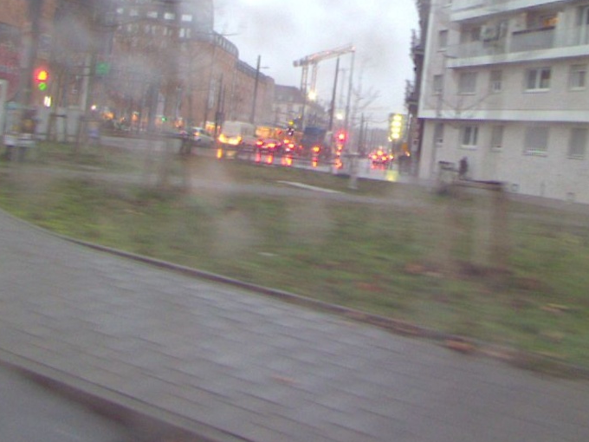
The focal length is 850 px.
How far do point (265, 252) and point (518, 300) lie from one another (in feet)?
10.2

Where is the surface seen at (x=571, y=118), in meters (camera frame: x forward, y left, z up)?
(40.41, -13.42, 4.77)

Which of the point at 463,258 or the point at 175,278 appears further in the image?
the point at 463,258

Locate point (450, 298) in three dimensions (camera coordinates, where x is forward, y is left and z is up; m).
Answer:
(8.31, -1.53, -0.72)

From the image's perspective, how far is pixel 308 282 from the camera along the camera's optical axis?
26.9ft

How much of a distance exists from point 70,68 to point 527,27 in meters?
24.4

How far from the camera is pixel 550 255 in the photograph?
13.7 m

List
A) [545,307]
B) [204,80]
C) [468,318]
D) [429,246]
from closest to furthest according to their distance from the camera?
1. [468,318]
2. [545,307]
3. [429,246]
4. [204,80]

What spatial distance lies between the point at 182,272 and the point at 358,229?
253 inches

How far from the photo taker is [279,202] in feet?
56.2

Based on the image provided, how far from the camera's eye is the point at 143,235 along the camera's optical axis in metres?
10.4

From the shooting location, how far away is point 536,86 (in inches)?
1725

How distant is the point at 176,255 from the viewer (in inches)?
360

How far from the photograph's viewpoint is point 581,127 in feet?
133

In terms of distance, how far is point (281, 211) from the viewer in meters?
15.4

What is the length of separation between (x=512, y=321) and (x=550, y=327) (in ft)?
1.13

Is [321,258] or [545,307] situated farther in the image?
[321,258]

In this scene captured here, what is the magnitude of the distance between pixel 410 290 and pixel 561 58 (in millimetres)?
35674

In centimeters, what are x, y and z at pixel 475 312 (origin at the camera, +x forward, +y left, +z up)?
(785, -167, -81)

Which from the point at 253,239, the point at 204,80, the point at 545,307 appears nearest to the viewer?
the point at 545,307

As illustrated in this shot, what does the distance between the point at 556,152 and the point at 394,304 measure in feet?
122

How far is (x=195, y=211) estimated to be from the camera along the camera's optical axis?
13.8 meters

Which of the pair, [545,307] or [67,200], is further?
[67,200]
